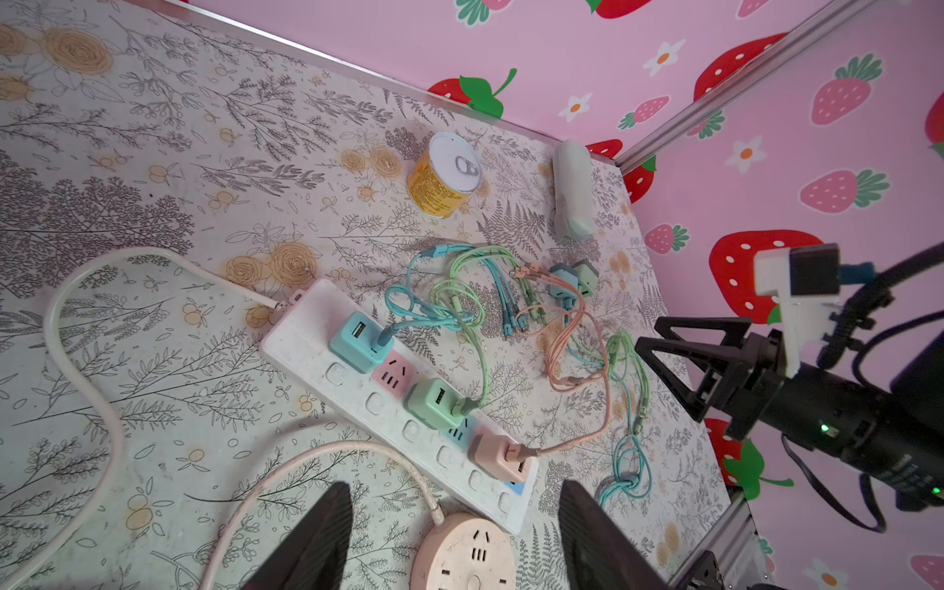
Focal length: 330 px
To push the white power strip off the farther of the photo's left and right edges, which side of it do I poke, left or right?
Left
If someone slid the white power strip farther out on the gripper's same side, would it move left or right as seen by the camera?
Left
